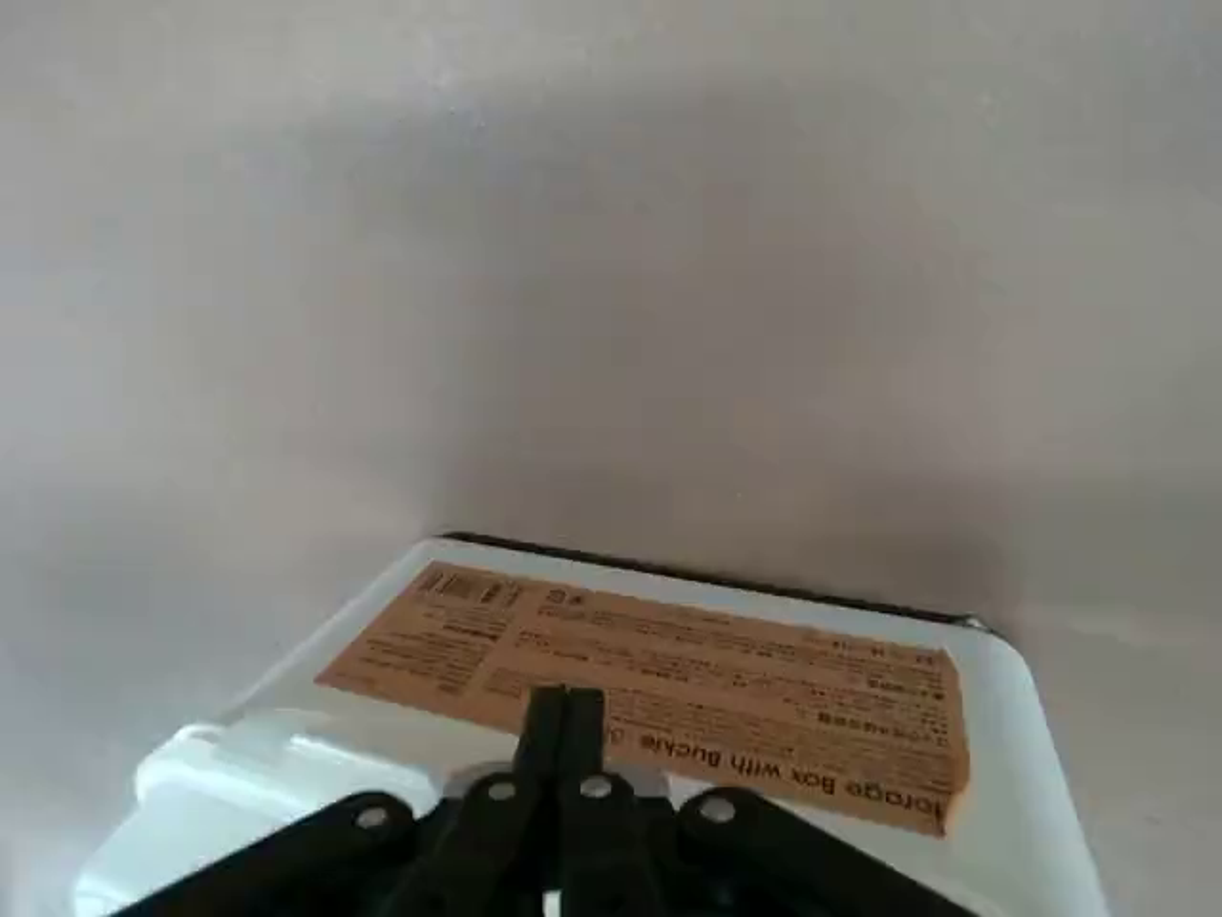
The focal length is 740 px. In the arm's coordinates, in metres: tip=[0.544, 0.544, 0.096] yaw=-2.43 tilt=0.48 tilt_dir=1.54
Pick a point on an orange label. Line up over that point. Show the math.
Orange label: at (667, 665)
Where the gripper would land: (680, 518)
Error right in the image ~ 0.010 m
Error up in the image ~ -0.014 m
Image right, in the arm's axes = (cos(yaw), sin(yaw)) = (cos(-2.43), sin(-2.43)) = (-0.757, -0.653)
Image up, in the arm's axes = (-sin(yaw), cos(yaw)) = (0.653, -0.757)
Move = error right * image right + error up * image up = 0.010 * (-0.757, -0.653) + (-0.014) * (0.653, -0.757) = (-0.017, 0.004) m
Goal = tip + move = (0.544, 0.544) + (-0.017, 0.004) = (0.527, 0.548) m
Length of the move = sqrt((-0.017)**2 + 0.004**2) = 0.017 m
Lined up before moving (within 0.02 m)? 0.017 < 0.02, so yes
